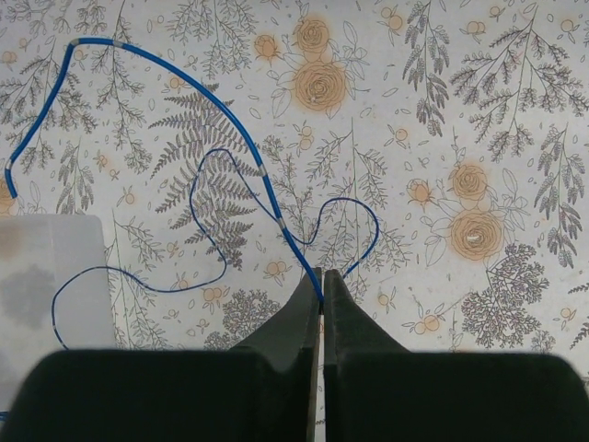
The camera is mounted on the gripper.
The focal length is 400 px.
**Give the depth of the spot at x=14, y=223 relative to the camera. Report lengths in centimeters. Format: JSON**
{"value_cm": 37.8}

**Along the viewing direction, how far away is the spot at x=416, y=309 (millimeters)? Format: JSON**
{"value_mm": 308}

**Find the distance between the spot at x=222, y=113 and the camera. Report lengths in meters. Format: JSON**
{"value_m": 0.339}

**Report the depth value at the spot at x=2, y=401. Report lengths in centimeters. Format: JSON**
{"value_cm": 38.1}

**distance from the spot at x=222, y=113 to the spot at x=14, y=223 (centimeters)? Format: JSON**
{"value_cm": 21.7}

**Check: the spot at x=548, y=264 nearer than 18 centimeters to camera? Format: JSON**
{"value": false}

